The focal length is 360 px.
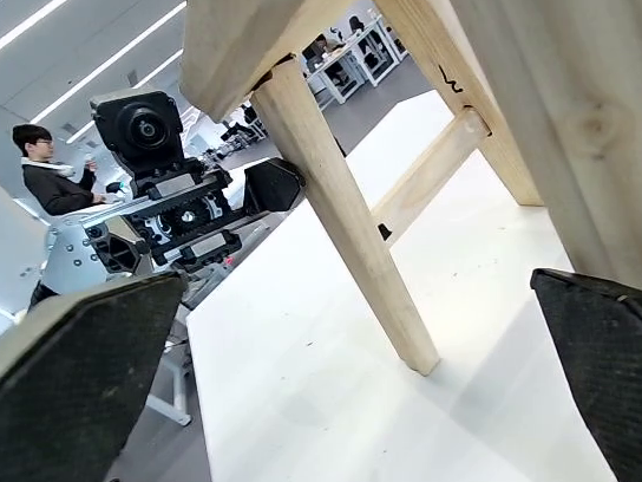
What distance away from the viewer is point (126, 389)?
76mm

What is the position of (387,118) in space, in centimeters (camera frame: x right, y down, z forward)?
(14.7, -26.6, 79.0)

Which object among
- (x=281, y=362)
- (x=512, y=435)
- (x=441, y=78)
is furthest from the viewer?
(x=281, y=362)

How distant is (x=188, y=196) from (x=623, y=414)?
0.22 metres

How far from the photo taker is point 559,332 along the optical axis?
8.2cm

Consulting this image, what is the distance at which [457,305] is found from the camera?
27.8cm

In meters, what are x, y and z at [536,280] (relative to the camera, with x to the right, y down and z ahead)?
(0.057, 0.010, 0.090)

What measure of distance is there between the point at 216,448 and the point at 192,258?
252 mm

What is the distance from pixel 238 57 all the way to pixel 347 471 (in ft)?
0.84

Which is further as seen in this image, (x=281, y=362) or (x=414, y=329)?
(x=281, y=362)

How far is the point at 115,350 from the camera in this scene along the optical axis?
73mm

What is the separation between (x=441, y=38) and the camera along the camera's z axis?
24.0 centimetres

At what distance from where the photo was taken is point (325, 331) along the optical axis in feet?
1.26

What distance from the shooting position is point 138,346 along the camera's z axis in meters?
0.08

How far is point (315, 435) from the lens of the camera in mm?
287

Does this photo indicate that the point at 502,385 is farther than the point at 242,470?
No

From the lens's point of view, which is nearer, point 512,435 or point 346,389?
point 512,435

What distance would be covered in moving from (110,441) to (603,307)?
9.9cm

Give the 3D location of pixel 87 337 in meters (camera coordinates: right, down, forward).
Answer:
(-0.041, 0.017, 0.067)

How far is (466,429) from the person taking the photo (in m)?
0.20

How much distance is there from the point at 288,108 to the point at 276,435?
27.9 cm

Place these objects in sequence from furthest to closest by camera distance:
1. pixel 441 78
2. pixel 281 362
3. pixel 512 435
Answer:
pixel 281 362 > pixel 441 78 > pixel 512 435
